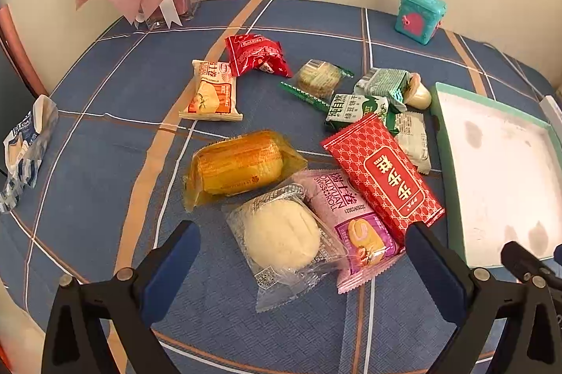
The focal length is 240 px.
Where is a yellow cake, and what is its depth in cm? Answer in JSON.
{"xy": [240, 165], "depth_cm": 18.5}
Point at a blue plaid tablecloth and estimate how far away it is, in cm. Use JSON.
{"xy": [106, 159], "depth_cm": 22.5}
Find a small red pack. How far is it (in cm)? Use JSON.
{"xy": [257, 55], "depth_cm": 27.2}
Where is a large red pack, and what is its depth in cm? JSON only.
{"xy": [381, 177], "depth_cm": 18.8}
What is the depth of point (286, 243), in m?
0.161
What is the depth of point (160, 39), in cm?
36.3
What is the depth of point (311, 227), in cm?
17.3
